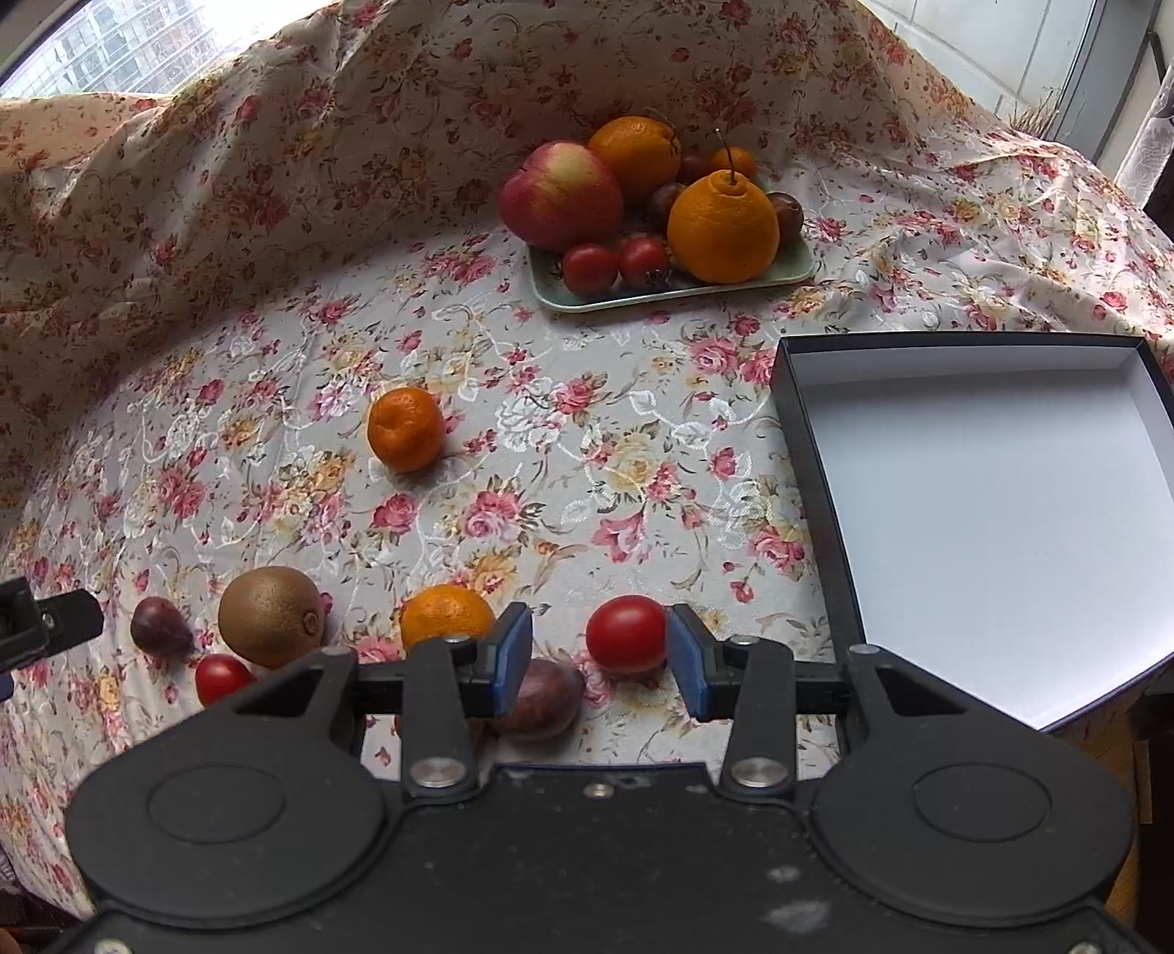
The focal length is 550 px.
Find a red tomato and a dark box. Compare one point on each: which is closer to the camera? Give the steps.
Red tomato: at (626, 635), depth ~ 21.2 cm
Dark box: at (984, 529), depth ~ 23.9 cm
Comparison: 21.2 < 23.9
Closer to the camera: red tomato
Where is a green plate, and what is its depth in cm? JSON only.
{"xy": [660, 293], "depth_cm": 31.9}
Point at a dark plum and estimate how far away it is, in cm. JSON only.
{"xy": [547, 696], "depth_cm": 20.3}
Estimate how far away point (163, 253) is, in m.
0.30
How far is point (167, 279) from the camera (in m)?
0.31
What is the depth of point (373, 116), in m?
0.29
